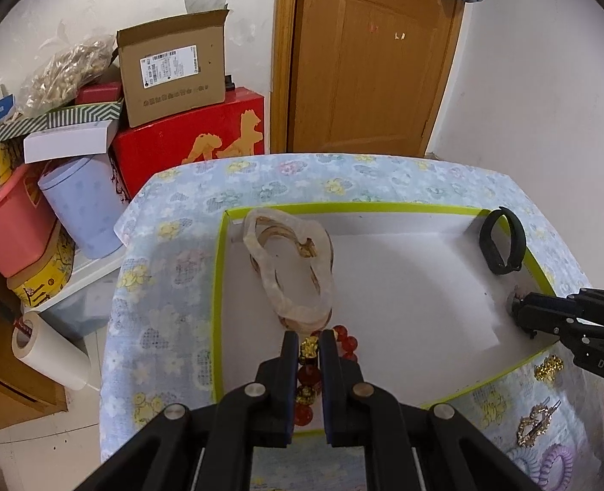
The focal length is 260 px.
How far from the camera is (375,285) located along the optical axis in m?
0.187

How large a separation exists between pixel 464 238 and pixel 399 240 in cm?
8.1

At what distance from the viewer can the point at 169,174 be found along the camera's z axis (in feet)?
0.925

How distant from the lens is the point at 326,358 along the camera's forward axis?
92mm

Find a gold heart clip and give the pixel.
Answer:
[533,425]

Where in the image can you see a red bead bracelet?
[307,374]

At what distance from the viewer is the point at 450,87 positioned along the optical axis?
103.7cm

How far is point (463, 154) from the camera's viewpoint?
117.2 cm

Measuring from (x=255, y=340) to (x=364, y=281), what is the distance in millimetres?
90

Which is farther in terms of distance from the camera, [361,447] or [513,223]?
[513,223]

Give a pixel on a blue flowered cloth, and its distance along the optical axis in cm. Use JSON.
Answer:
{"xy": [162, 276], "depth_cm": 18.2}

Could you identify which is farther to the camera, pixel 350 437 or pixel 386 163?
pixel 386 163

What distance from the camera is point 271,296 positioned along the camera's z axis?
139 mm

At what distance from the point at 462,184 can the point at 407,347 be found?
278mm

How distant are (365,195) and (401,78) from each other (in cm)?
97.3

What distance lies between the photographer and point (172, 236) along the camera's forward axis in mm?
212

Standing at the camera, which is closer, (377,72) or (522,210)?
(522,210)

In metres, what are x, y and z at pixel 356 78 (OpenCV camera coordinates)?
(0.194, -0.619, 0.811)

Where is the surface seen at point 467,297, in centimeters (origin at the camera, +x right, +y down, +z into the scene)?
(13.8, 4.1, 18.3)

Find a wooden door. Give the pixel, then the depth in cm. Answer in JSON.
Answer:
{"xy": [371, 62], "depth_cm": 77.9}

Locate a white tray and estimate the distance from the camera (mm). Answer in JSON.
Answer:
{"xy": [397, 284], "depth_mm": 188}

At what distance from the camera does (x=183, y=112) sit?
0.522 m
